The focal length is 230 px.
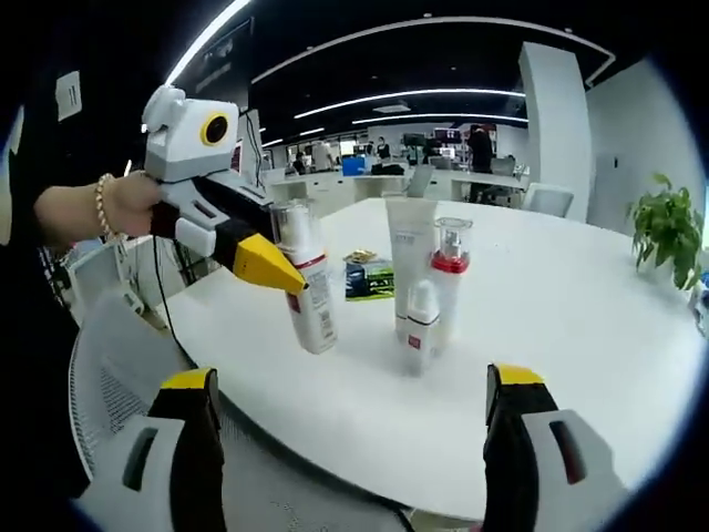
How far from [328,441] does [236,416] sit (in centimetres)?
12.0

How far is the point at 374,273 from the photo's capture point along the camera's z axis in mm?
488

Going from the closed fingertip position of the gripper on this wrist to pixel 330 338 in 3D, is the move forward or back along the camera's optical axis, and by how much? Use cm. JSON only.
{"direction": "forward", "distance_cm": 5.9}

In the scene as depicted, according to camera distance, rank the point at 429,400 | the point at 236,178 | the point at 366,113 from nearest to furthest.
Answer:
1. the point at 236,178
2. the point at 429,400
3. the point at 366,113

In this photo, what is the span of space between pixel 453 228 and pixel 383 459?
23.7 cm

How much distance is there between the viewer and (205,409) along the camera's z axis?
0.206 feet

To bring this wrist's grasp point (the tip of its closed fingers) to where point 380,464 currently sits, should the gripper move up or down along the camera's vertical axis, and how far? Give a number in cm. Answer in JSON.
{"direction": "down", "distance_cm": 12.7}

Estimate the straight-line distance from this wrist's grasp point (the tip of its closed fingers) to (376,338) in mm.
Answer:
201

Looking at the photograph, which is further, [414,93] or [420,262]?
[414,93]

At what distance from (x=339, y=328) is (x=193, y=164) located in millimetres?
293

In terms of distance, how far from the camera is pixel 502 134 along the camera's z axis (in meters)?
4.378

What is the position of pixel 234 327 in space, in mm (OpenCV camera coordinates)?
(-207, 108, 369)

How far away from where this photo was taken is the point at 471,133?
10.929ft

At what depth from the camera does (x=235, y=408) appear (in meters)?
0.222

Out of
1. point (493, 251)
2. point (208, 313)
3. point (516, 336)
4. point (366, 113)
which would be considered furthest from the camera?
point (366, 113)

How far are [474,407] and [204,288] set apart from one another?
1.995ft

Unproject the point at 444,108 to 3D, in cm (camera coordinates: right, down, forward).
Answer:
(235.5, -399.4, 456.5)

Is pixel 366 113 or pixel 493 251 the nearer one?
pixel 493 251

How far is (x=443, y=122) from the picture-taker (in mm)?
4876

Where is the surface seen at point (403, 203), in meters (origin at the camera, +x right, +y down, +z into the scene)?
(0.057, -0.069, 0.246)

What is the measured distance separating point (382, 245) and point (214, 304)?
450 millimetres

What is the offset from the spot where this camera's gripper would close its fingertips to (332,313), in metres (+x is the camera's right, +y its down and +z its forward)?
(-0.026, -0.018, 0.056)

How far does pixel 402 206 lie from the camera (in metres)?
0.248

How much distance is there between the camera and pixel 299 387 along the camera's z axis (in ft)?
0.831

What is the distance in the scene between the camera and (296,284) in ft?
0.490

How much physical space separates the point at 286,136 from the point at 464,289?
21.398 feet

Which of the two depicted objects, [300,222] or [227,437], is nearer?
[300,222]
